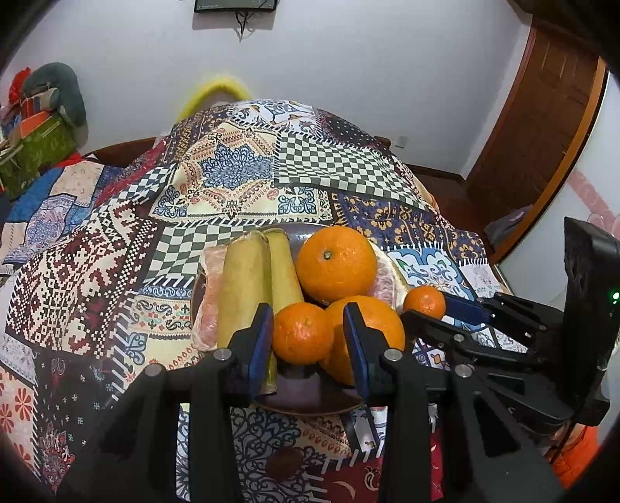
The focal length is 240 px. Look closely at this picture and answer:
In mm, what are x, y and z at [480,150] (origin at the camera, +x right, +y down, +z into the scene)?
(1525, -894, 1608)

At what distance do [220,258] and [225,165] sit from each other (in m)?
0.226

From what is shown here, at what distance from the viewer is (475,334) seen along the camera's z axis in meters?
0.206

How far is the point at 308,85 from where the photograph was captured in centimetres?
110.2

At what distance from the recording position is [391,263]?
212 millimetres

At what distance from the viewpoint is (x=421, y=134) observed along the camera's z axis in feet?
4.971

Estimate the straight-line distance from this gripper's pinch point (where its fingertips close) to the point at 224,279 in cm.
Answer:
6.3

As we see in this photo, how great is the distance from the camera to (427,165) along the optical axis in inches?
70.09

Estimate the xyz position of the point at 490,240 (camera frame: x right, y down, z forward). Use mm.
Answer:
(1299, -63, 1368)

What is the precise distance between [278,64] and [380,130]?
81.8 centimetres

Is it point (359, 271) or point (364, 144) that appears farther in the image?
point (364, 144)

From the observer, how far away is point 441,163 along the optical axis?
1.786 metres

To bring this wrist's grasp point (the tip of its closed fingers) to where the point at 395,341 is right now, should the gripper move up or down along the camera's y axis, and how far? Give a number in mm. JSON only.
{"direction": "down", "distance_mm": 24}

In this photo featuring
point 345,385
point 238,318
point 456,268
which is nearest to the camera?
point 238,318

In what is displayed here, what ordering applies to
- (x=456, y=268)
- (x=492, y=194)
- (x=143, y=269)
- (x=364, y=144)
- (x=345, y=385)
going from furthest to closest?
(x=492, y=194), (x=364, y=144), (x=456, y=268), (x=143, y=269), (x=345, y=385)

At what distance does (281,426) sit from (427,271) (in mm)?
227

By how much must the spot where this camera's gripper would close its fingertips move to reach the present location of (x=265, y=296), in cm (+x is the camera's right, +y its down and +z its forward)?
(-2.8, -0.5, 1.6)

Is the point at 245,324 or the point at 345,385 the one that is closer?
the point at 245,324

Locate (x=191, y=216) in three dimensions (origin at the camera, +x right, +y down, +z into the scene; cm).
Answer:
(-14.9, -4.1, 27.0)

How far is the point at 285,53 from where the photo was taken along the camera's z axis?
3.034ft

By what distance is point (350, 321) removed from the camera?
0.333ft

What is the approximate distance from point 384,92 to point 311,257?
1.497 m

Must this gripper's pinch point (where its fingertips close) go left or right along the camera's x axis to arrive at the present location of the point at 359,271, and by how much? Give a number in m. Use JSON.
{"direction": "right", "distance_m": 0.036}

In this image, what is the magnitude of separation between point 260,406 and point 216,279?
0.103 meters

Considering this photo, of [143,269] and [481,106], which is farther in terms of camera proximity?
[481,106]

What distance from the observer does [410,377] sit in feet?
0.208

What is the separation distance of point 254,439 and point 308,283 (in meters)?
0.125
